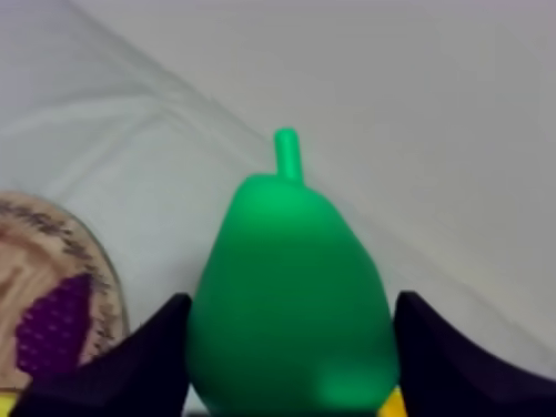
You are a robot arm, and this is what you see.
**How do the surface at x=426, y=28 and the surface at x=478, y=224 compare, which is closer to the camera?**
the surface at x=426, y=28

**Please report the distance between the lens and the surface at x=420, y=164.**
0.400 meters

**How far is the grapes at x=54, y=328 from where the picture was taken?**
0.334 meters

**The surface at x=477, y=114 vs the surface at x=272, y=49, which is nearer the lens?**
the surface at x=477, y=114

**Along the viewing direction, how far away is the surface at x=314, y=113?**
0.438 meters

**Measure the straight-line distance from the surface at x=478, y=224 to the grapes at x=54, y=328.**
0.415 meters

